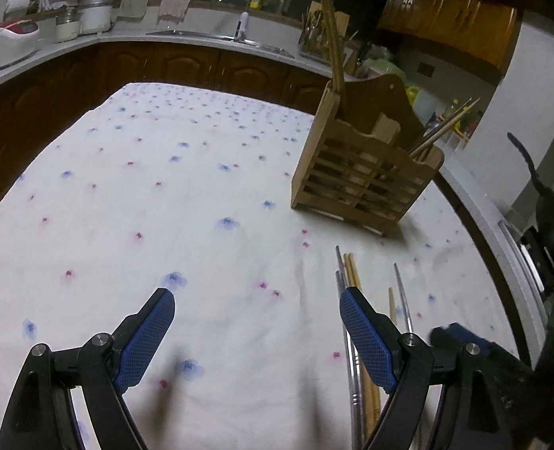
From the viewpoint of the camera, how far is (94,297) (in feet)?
0.459

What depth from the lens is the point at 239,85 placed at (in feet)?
3.628

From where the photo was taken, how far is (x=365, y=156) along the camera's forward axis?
23.3cm

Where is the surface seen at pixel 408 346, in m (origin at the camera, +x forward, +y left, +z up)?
(0.071, -0.048, -0.043)

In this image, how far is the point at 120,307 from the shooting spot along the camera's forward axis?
14.5 centimetres

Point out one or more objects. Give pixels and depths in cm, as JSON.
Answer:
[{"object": "white flowered tablecloth", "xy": [148, 202], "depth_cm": 22.0}, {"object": "kitchen counter", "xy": [195, 39], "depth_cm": 88.9}, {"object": "wooden utensil holder", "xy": [365, 162], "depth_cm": 23.8}, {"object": "loose chopsticks", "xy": [354, 277], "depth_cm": 24.2}]

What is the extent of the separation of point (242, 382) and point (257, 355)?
2.3 cm

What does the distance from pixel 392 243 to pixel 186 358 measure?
282 millimetres

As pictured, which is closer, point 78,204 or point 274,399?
point 274,399

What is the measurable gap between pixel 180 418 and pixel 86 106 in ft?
4.868

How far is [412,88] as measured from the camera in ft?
3.064

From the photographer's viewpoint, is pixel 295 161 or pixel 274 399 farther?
pixel 295 161

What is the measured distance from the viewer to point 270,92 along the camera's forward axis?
1147mm

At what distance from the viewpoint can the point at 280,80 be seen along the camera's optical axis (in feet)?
3.615

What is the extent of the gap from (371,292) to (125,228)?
249mm

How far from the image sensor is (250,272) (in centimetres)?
20.7

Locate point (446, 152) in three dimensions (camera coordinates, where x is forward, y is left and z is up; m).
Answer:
(0.738, -0.654, 0.270)
